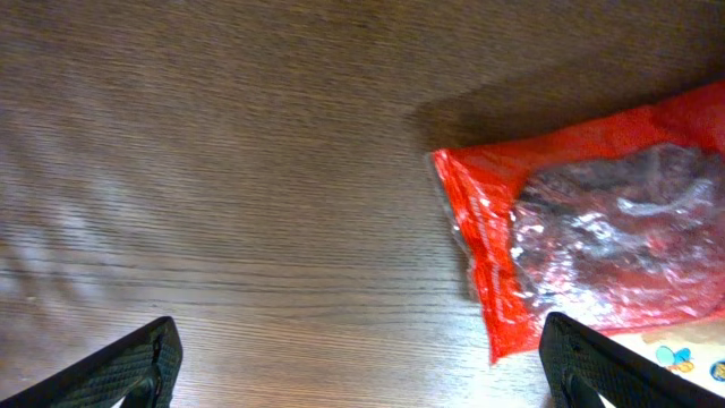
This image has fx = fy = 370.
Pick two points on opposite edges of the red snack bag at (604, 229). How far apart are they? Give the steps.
Actual size: about 8.9 cm
Edges: (579, 125), (629, 330)
Size in pixels = sqrt((629 - 579)^2 + (330 - 125)^2) = 211 px
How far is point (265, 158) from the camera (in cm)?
15.9
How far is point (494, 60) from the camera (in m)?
0.143
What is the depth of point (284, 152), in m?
0.158
